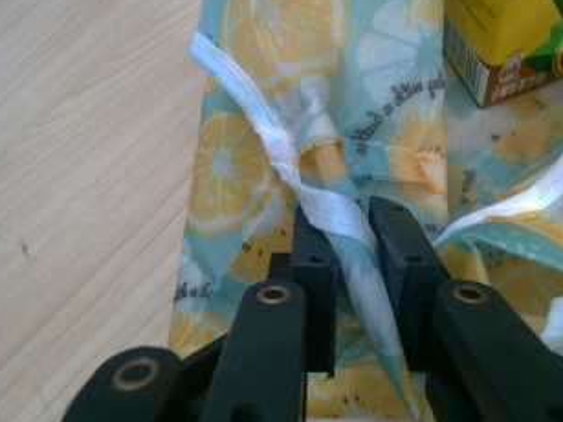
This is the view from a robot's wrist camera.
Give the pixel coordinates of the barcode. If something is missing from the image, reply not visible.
(463, 63)
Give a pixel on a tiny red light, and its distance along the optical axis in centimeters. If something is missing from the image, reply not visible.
not visible
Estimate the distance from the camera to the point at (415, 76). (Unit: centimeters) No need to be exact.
13
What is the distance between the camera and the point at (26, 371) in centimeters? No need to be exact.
17
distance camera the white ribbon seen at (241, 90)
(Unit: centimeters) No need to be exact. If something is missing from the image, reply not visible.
12
